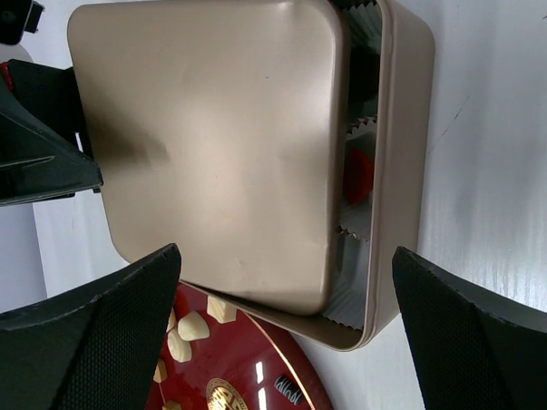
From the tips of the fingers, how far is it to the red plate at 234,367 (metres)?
0.242 m.
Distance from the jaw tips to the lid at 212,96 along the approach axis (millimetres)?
93 mm.
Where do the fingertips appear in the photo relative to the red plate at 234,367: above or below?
Above.
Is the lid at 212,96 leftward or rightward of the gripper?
Left.
